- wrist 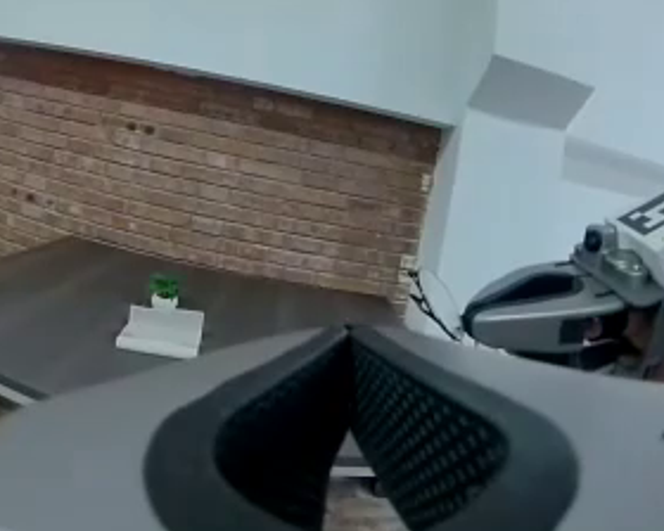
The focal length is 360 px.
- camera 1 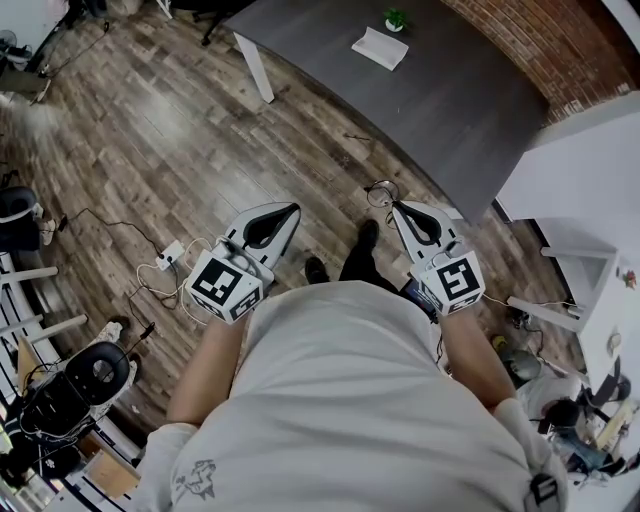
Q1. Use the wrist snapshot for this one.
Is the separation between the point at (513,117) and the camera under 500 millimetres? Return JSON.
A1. {"value": false}

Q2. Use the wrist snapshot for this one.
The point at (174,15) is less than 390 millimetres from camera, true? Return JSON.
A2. {"value": false}

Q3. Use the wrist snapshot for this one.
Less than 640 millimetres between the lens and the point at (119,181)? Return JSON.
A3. {"value": false}

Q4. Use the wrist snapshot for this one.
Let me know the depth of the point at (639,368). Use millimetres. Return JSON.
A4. {"value_mm": 225}

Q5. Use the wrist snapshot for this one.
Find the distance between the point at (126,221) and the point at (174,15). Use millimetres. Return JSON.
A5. {"value_mm": 759}

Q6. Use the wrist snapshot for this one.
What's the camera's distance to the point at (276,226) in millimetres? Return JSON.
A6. {"value_mm": 1276}

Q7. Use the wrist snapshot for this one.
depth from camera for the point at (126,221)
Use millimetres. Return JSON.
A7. {"value_mm": 1226}

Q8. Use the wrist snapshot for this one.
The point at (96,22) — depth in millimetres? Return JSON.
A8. {"value_mm": 900}

